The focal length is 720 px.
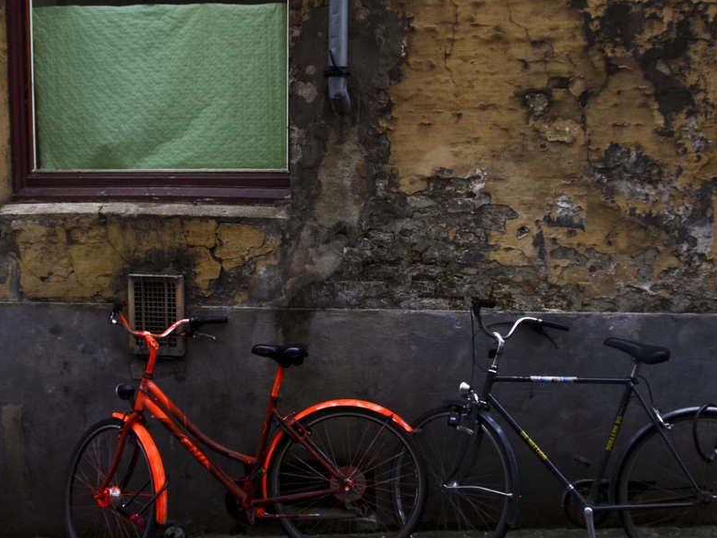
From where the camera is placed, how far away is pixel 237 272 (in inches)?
160

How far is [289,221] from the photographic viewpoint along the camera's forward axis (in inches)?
158

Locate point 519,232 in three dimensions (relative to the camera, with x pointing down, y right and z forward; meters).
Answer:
(-0.20, 0.89, 4.00)

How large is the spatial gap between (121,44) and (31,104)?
654mm

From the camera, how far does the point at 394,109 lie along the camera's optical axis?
4.00 meters

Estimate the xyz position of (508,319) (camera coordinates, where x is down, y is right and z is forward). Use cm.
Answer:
(28, 82, 395)

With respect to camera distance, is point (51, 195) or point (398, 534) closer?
point (398, 534)

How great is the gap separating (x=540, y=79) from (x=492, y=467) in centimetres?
211

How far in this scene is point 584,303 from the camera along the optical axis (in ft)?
13.1

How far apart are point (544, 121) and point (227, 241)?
6.12 feet

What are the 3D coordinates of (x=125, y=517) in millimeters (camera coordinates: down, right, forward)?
(1228, -1151, 3553)

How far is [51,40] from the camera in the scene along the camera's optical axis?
443cm

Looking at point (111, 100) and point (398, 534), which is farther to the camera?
point (111, 100)

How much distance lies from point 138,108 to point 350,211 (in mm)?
1503

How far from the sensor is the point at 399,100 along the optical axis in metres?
4.00

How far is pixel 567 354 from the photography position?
156 inches

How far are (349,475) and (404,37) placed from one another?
7.69 feet

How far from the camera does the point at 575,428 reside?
13.1 feet

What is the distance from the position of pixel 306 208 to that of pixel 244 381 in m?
1.02

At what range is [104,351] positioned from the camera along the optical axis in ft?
13.4
